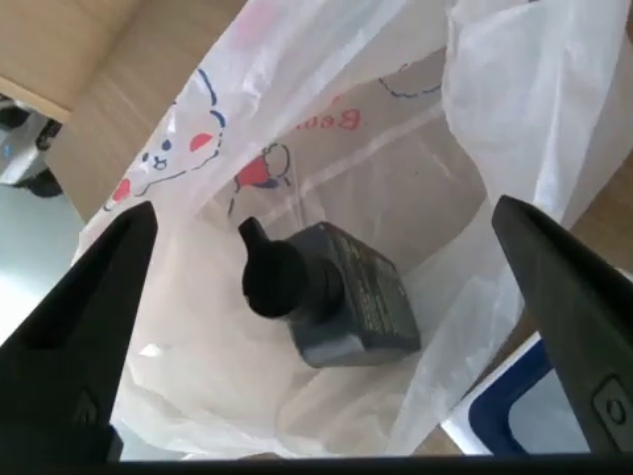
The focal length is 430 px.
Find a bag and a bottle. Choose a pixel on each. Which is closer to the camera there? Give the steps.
Bag: pixel (367, 112), depth ≈ 30.8 cm
Bottle: pixel (321, 281), depth ≈ 17.3 cm
Comparison: 17.3 < 30.8
Answer: bottle
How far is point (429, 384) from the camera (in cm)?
21.5
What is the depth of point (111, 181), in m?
0.46
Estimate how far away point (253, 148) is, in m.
0.21
